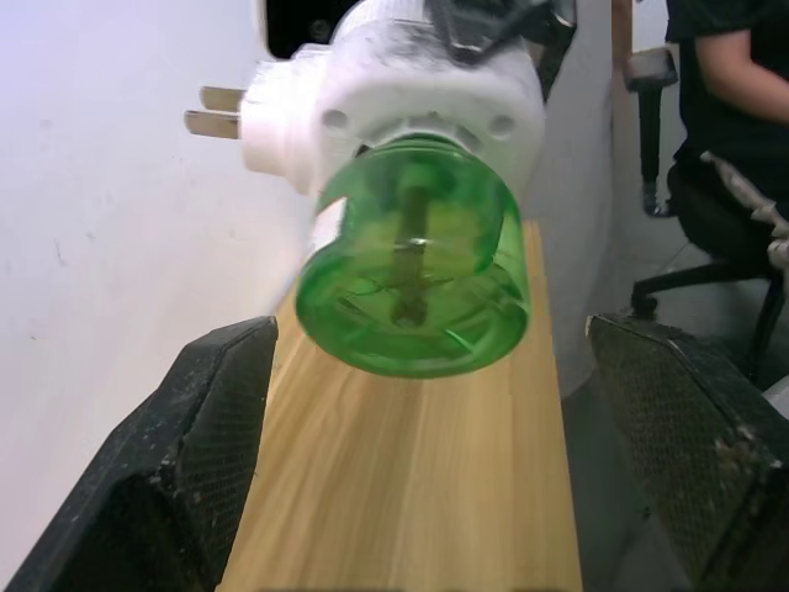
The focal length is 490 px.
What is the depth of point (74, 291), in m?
0.356
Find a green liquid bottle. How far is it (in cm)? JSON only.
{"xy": [414, 286], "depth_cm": 9.0}
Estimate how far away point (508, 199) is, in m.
0.096
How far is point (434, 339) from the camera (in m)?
0.099
